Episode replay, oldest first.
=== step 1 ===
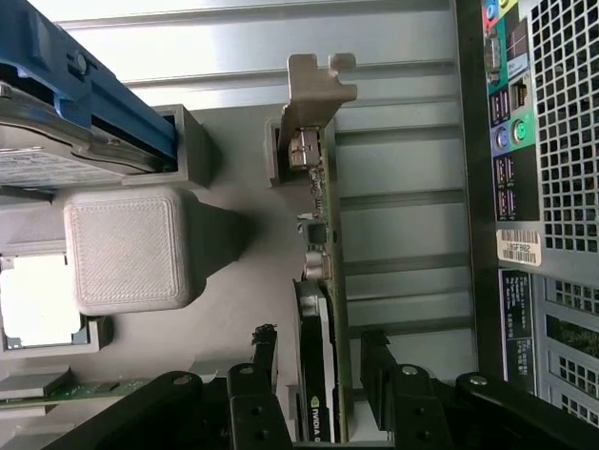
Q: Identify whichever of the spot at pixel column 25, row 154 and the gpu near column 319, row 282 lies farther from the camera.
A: the gpu near column 319, row 282
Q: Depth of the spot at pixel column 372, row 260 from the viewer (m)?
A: 0.228 metres
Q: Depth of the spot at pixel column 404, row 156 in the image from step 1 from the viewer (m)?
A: 0.228 metres
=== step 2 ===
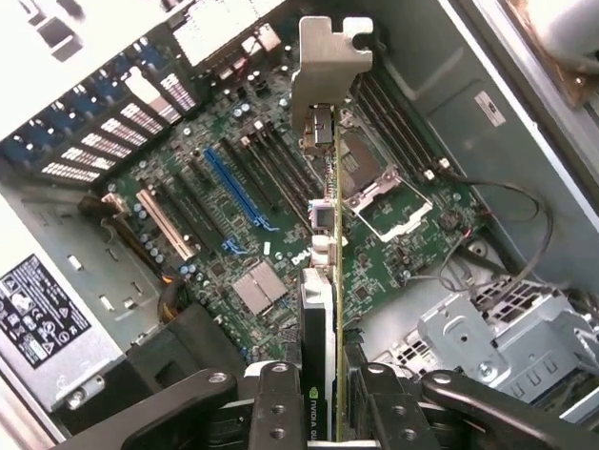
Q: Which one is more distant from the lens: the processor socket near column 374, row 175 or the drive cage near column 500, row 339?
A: the processor socket
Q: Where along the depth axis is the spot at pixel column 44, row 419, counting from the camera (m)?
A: 0.254 metres
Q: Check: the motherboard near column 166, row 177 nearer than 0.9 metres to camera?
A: yes
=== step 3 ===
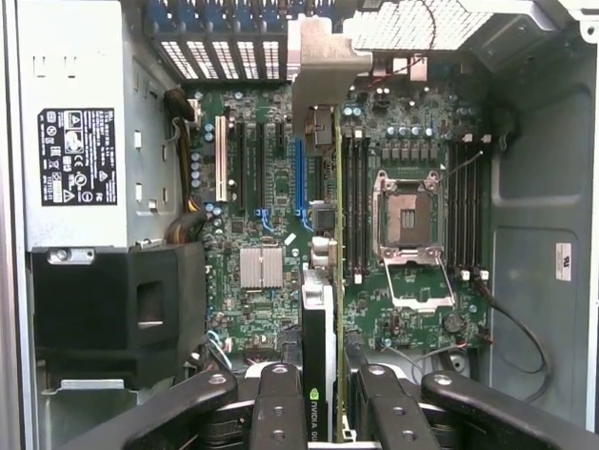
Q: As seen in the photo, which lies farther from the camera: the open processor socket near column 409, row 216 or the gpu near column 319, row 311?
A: the open processor socket
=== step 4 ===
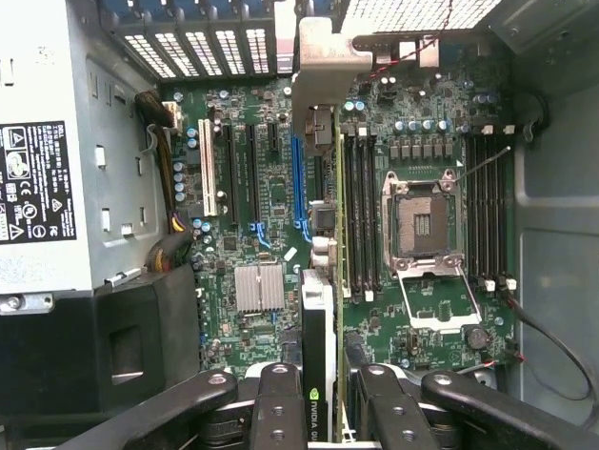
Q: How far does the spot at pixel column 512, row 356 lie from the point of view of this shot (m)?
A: 0.360 metres
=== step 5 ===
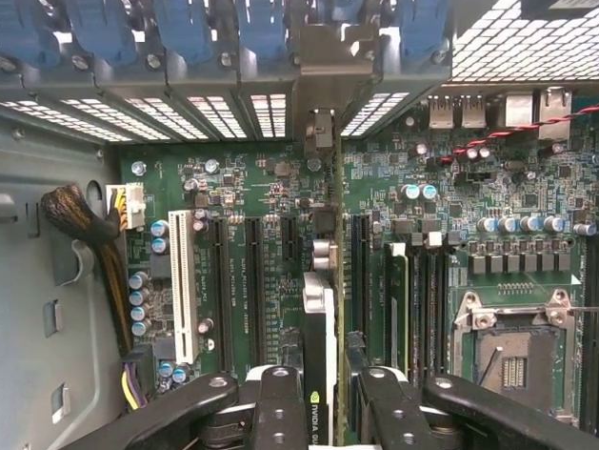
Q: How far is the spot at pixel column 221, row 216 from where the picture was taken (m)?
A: 0.216 metres
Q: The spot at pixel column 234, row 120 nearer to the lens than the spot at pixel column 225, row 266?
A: yes
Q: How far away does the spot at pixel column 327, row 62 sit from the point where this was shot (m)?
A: 0.106 metres
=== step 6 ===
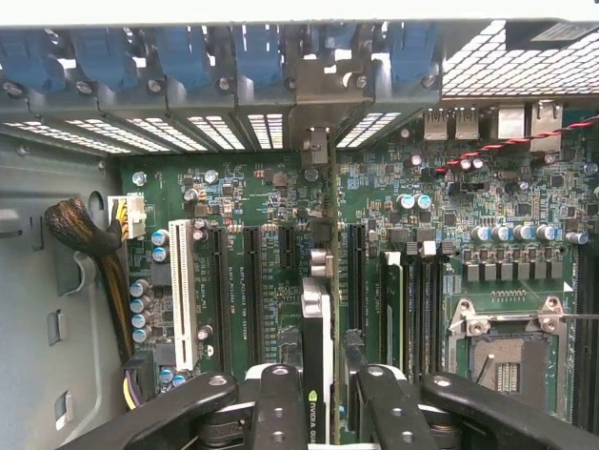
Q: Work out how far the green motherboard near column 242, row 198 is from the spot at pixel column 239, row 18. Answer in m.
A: 0.153 metres
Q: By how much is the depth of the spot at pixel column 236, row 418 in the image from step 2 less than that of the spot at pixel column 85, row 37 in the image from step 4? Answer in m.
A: 0.121 metres
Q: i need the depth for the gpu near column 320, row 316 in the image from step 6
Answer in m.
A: 0.151 metres
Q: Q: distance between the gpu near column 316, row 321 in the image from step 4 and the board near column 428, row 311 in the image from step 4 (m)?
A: 0.269 metres
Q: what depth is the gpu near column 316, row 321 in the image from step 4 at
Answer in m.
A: 0.125 metres
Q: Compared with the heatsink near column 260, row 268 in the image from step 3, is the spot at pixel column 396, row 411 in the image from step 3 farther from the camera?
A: no
